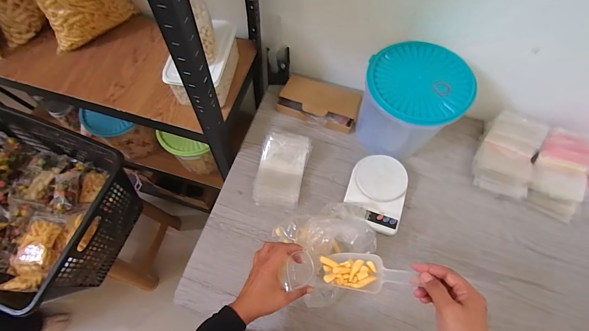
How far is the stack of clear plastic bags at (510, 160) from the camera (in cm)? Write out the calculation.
Edge pixels: (520, 115), (493, 193)
True size ~ 18.8 cm
Apparent size = sqrt((520 - 493)**2 + (193 - 115)**2) = 83 px
Focal length ~ 300 px
Distance from the camera = focal length * true size / apparent size = 300 * 18.8 / 83 = 68.0 cm
